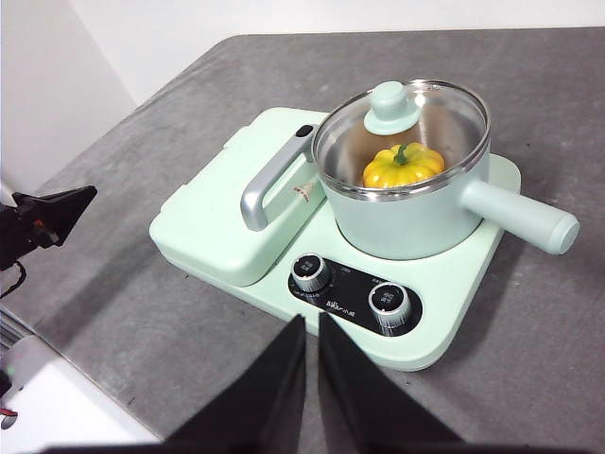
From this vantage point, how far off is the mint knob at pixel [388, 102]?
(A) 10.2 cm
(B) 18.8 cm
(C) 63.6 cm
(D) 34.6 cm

D

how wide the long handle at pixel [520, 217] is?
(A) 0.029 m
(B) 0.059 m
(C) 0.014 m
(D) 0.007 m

A

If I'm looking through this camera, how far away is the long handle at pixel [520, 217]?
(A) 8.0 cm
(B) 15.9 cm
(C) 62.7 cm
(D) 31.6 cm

D

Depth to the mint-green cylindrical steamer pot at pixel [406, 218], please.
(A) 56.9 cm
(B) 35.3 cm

B

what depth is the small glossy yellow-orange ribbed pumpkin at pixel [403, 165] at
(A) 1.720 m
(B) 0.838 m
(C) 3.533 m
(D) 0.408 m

D

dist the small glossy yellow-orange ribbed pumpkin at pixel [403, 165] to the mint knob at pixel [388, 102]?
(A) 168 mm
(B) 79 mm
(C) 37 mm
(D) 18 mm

B

